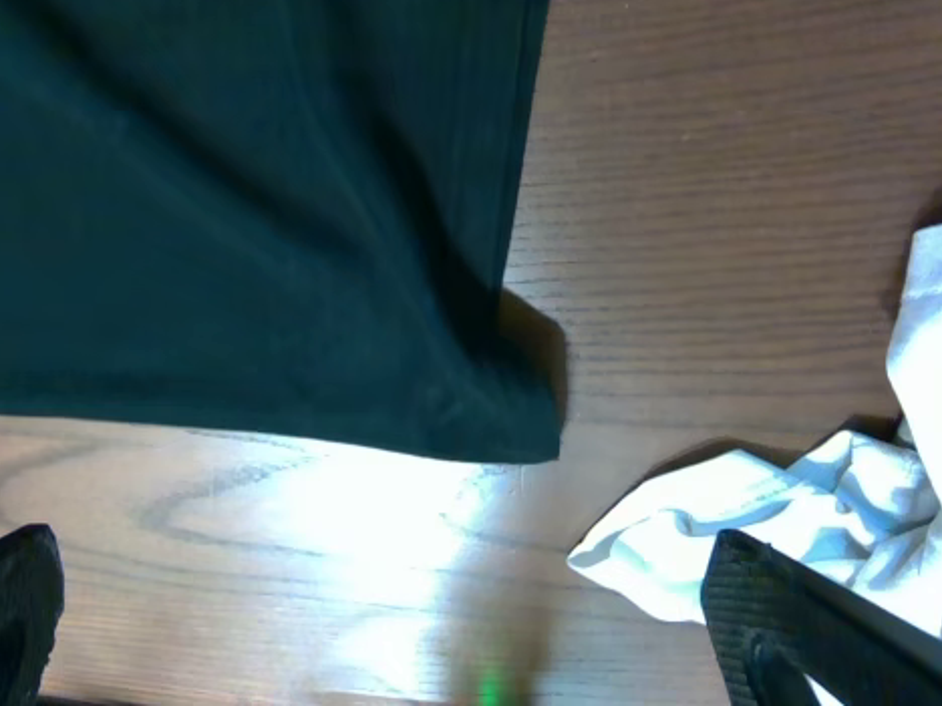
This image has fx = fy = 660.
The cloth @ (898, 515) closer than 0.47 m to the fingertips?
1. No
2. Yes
2
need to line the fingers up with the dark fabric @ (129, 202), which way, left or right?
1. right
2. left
2
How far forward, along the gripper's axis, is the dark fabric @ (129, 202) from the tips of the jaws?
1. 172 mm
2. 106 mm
1
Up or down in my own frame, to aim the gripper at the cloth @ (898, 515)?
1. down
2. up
1
